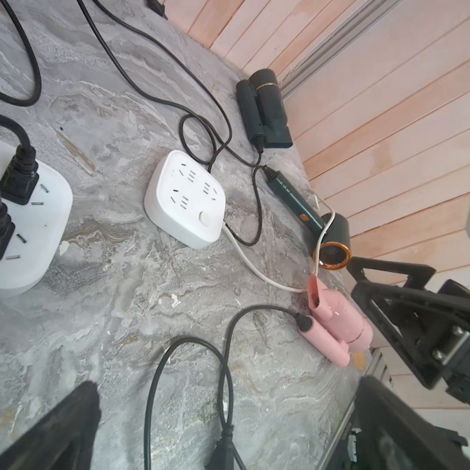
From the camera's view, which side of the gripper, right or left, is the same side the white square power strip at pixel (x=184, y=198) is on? Left
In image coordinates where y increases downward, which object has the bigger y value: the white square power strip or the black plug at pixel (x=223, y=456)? The black plug
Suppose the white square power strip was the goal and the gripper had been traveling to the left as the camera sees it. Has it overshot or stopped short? Stopped short
